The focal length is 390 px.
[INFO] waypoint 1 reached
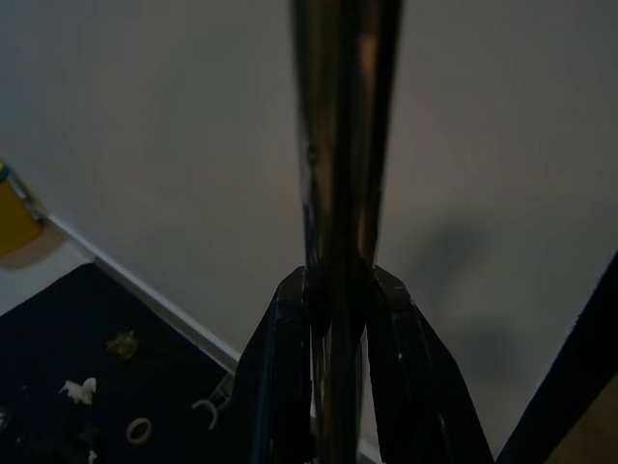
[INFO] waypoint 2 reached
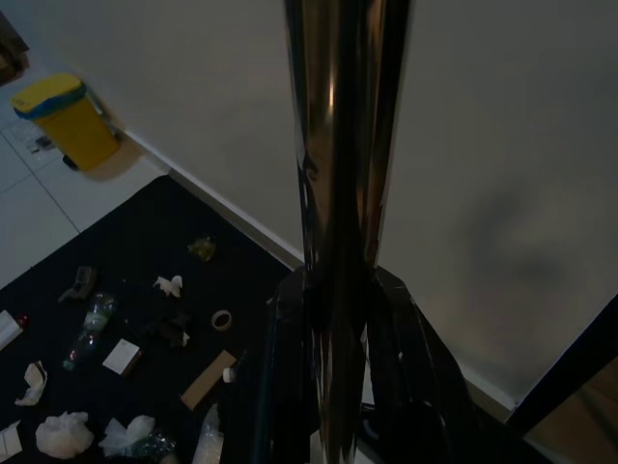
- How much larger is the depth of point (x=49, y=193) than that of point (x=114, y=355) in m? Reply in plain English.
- The camera's distance to point (x=49, y=193) is greater than its distance to point (x=114, y=355) by 0.369 m.
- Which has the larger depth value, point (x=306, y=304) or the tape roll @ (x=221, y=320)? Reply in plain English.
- Measured from the camera, the farther of point (x=306, y=304) and the tape roll @ (x=221, y=320) is the tape roll @ (x=221, y=320).
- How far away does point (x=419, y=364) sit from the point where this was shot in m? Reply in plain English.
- The z-distance from the camera to point (x=419, y=364) is 0.067 m.
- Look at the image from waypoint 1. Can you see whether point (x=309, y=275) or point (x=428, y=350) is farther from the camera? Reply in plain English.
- Of point (x=309, y=275) and point (x=428, y=350), the one with the larger depth is point (x=309, y=275).
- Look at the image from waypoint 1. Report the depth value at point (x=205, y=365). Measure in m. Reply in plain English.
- The estimated depth of point (x=205, y=365) from the camera is 0.845 m.
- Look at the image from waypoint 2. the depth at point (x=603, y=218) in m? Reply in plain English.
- The camera sees point (x=603, y=218) at a depth of 0.299 m.
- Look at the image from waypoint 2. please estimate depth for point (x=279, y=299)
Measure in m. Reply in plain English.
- Point (x=279, y=299) has a depth from the camera of 0.083 m.
